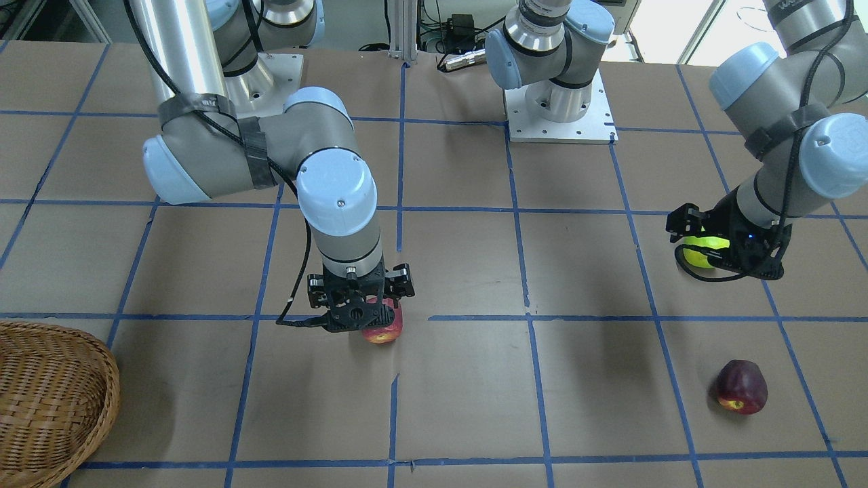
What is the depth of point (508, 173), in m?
1.033
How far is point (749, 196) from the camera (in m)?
0.574
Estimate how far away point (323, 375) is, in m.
0.798
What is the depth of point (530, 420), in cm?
77.5
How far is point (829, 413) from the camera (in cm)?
80.3
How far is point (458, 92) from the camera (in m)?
1.140
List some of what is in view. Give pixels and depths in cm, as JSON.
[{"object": "dark red apple", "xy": [741, 388], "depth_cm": 74.9}, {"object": "black power adapter", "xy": [460, 37], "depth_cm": 224.3}, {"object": "aluminium frame post", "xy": [403, 13], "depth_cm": 108.8}, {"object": "woven wicker basket", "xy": [60, 388], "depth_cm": 74.8}, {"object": "silver cylindrical connector", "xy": [472, 57], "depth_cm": 117.4}]
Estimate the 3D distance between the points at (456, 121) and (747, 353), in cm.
74.9
